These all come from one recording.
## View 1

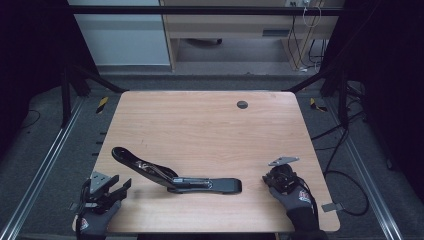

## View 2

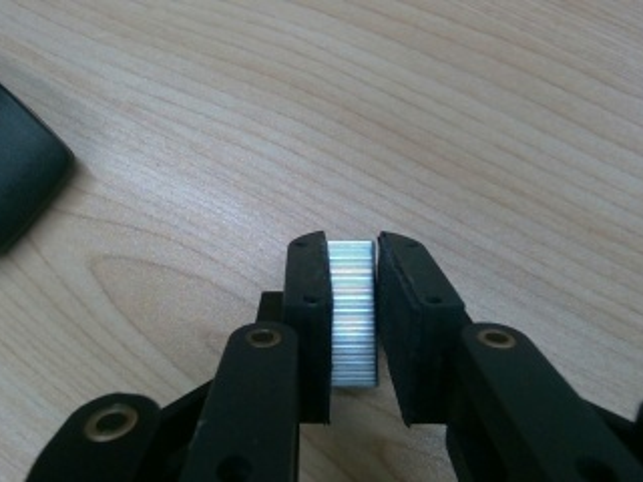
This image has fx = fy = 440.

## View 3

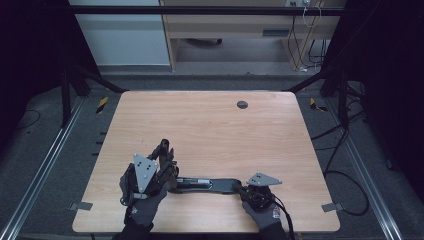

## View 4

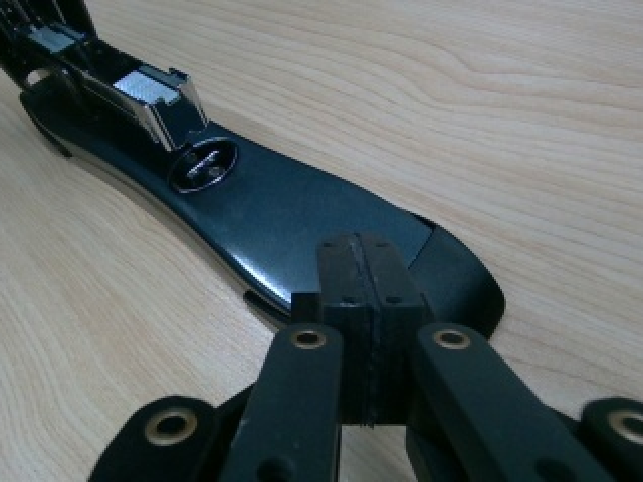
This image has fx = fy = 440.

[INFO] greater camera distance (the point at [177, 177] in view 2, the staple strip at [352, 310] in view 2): point at [177, 177] in view 2
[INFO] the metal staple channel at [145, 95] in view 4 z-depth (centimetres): 13.7
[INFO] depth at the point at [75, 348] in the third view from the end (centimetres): 11.3
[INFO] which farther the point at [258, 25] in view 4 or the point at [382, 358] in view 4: point at [258, 25] in view 4
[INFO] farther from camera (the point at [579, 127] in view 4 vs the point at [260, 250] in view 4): point at [579, 127] in view 4
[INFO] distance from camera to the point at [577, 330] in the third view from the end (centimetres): 11.5
